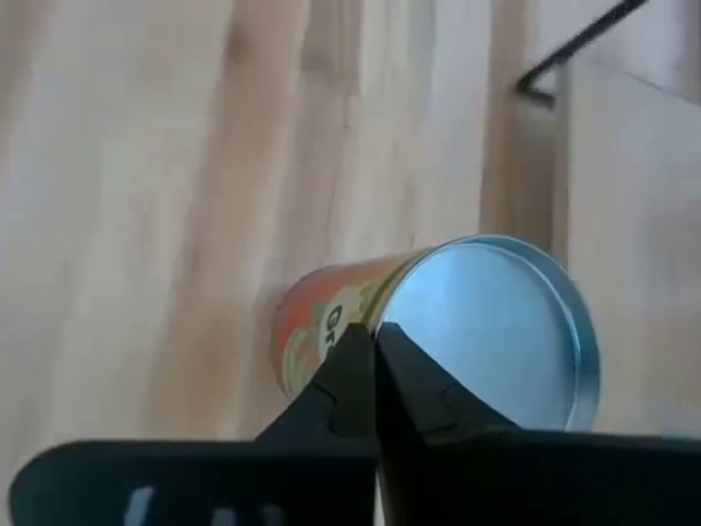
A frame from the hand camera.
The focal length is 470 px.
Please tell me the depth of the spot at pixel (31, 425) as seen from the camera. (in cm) approximately 19.2 cm
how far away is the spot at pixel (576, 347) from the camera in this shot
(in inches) approximately 5.7 in
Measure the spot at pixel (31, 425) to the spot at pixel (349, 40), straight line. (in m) approximately 0.266 m
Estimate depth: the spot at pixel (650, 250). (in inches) approximately 11.5 in
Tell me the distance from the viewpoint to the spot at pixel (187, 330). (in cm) approximately 22.4 cm
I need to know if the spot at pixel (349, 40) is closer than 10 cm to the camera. no
